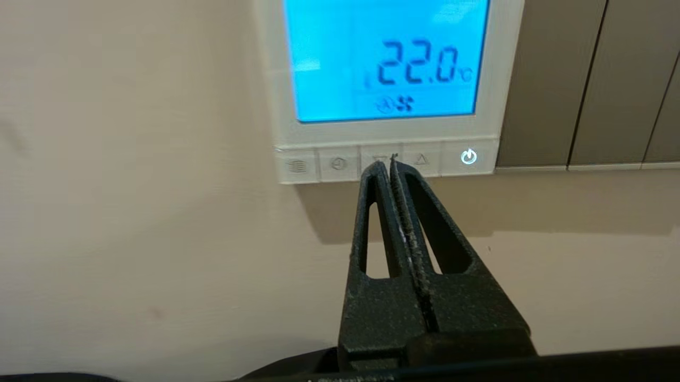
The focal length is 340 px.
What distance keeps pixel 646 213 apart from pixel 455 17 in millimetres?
139

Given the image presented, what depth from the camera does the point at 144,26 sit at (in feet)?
0.402

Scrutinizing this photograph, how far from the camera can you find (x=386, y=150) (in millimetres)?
127

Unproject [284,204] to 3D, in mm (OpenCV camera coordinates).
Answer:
(-27, 5, 159)

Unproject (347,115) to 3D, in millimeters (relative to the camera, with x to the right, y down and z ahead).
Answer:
(2, -28, 121)

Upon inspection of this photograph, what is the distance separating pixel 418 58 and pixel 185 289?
16.5 cm

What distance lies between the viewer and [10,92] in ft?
0.441

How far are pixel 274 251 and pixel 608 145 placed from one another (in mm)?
149

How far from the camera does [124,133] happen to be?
14.2cm

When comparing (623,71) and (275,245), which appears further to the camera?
(275,245)

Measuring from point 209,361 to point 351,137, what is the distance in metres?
0.178

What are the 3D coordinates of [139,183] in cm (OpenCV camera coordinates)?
(-9.2, -0.5, 15.4)

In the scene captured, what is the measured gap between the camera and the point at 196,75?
0.131m

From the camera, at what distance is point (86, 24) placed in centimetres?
12.3

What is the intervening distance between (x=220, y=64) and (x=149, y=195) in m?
0.072

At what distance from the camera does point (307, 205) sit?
15.9 centimetres

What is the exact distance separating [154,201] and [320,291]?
94 mm

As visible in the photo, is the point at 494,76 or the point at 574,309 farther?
the point at 574,309

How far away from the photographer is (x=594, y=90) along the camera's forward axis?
0.387 feet

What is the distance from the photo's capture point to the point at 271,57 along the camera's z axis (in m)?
0.110

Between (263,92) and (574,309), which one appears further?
(574,309)
